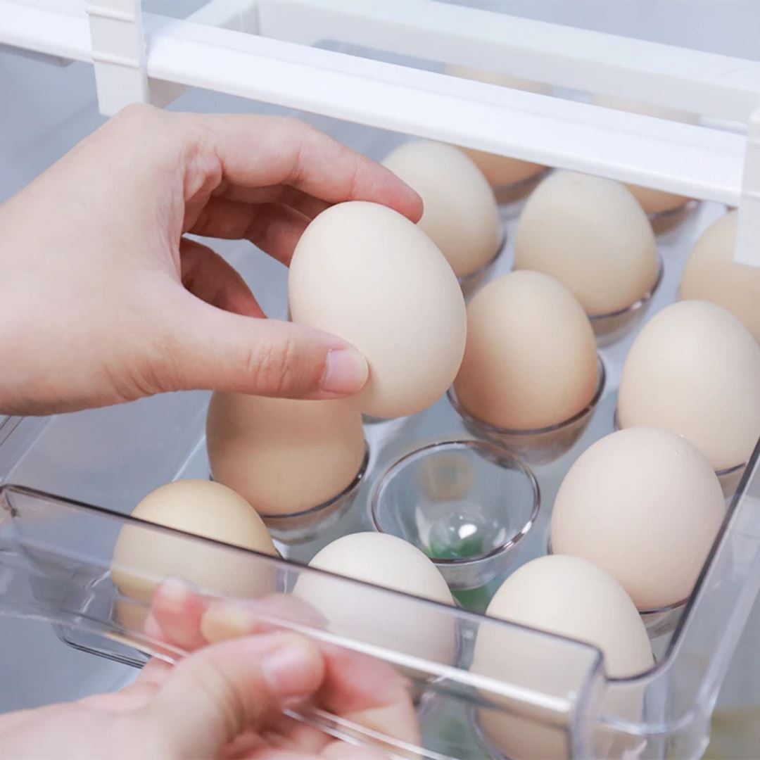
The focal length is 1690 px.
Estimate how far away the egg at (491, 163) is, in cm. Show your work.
Endpoints: (496, 72), (496, 190)
Real size ~ 3.6 cm
Size in pixels = 190 - 72 = 118 px
Distance from the camera = focal length * real size / size in pixels = 1690 * 3.6 / 118 = 51.6 cm
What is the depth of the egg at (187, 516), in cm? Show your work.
Endpoints: (113, 553), (278, 553)
Real size ~ 3.6 cm
Size in pixels = 278 - 113 = 165 px
Distance from the camera = focal length * real size / size in pixels = 1690 * 3.6 / 165 = 36.9 cm
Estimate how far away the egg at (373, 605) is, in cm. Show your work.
Endpoints: (297, 578), (455, 629)
Real size ~ 3.4 cm
Size in pixels = sqrt((455 - 297)**2 + (629 - 578)**2) = 166 px
Distance from the camera = focal length * real size / size in pixels = 1690 * 3.4 / 166 = 34.6 cm
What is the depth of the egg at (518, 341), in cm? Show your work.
Endpoints: (526, 270), (526, 430)
Real size ~ 4.2 cm
Size in pixels = 430 - 270 = 160 px
Distance from the camera = focal length * real size / size in pixels = 1690 * 4.2 / 160 = 44.4 cm
